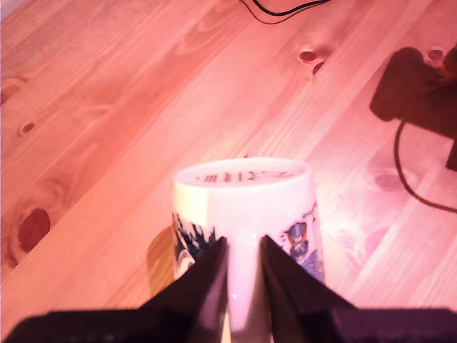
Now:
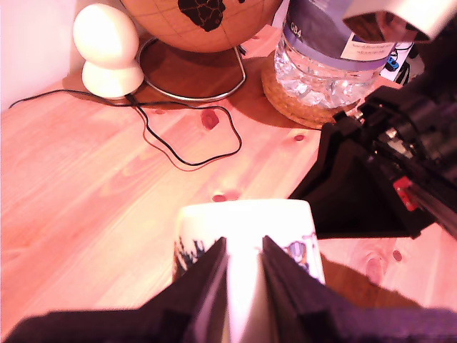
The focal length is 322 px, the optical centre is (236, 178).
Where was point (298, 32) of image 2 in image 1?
out of view
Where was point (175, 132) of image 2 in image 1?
out of view
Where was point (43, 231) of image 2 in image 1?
[126, 90]
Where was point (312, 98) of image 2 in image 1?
out of view
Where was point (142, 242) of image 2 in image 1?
[222, 103]
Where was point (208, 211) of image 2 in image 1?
moved
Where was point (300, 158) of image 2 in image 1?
[414, 5]
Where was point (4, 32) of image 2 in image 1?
out of view
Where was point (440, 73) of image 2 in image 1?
moved
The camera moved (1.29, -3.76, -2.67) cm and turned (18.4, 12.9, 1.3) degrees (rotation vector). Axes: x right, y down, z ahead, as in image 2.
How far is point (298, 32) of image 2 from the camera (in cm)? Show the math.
Same point in image 1: out of view, so can't triangulate
Depth by eye ≈ 40.7 cm
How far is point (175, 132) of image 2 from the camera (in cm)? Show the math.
Same point in image 1: out of view, so can't triangulate
Depth by eye ≈ 44.5 cm
